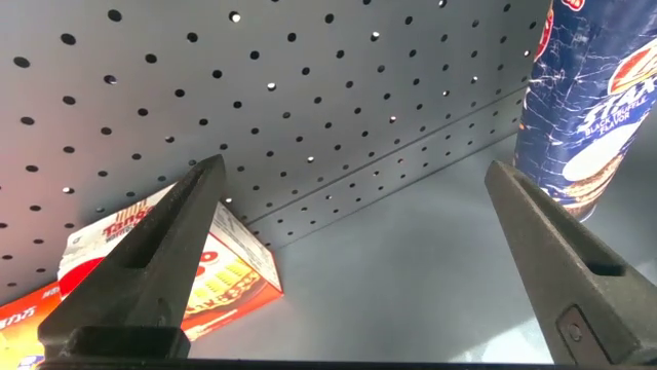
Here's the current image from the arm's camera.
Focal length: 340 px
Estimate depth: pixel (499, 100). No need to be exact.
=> 30cm
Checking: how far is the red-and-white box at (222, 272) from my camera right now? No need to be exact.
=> 25cm
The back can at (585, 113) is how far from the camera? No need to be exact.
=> 18cm
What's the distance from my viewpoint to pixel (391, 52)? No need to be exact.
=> 23cm
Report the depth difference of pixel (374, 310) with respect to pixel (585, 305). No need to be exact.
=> 20cm
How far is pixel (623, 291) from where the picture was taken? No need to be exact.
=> 8cm
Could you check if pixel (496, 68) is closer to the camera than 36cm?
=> yes
